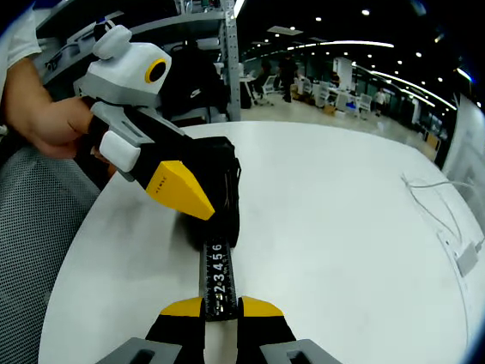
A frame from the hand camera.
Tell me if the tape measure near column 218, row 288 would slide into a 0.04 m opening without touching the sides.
Yes
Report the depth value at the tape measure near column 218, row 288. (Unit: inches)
4.7 in
